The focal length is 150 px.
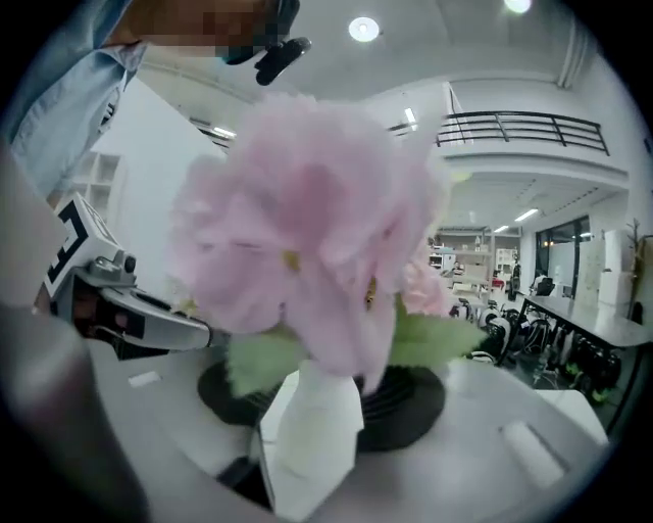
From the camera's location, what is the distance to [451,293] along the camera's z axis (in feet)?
7.644

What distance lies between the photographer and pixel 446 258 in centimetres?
531.8
